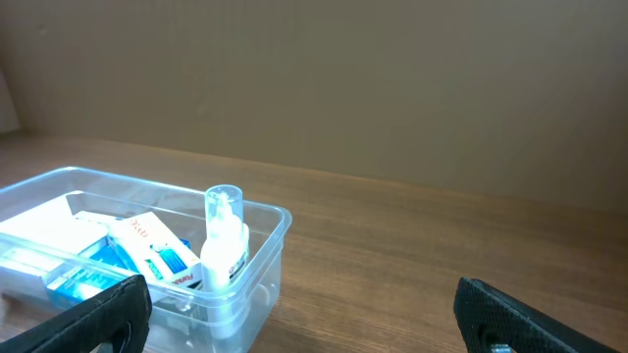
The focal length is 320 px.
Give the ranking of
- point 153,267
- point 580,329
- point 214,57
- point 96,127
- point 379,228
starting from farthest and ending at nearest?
point 96,127 > point 214,57 > point 379,228 > point 580,329 > point 153,267

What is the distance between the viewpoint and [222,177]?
2.010 ft

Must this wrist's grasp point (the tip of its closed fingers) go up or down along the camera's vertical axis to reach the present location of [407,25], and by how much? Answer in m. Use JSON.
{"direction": "up", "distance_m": 0.275}

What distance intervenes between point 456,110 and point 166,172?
55.2 cm

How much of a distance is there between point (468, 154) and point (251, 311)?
46.3cm

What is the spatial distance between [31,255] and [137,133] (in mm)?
500

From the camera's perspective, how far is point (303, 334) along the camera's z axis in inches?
11.87

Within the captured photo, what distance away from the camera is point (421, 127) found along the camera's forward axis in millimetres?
564

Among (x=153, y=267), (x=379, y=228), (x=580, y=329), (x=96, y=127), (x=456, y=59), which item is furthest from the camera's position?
(x=96, y=127)

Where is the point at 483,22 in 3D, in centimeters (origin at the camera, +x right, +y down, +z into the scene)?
(25.9, -23.1, 47.4)

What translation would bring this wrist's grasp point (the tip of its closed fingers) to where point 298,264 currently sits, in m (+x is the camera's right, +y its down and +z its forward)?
(-0.015, 0.075, 0.298)

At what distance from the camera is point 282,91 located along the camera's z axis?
61.4 centimetres

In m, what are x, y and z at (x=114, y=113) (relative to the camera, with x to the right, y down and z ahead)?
(-0.475, -0.150, 0.762)

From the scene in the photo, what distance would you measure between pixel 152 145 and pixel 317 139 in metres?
0.417

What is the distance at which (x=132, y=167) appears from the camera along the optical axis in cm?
65.2

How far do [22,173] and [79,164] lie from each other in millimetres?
94

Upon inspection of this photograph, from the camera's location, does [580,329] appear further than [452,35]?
No

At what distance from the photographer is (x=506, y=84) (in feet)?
1.634

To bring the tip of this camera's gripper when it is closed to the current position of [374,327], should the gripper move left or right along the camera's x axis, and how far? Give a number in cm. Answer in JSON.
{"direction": "right", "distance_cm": 6.2}

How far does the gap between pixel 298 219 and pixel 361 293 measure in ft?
0.550

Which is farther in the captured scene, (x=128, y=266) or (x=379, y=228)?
(x=379, y=228)

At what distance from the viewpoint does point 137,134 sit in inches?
30.19

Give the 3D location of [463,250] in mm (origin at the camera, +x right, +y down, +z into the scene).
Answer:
(206, 102, 427)

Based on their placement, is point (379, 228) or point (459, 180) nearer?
point (379, 228)

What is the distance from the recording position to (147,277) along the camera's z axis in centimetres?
27.8

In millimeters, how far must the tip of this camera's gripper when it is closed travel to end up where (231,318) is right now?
168

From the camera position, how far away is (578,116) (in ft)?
1.599
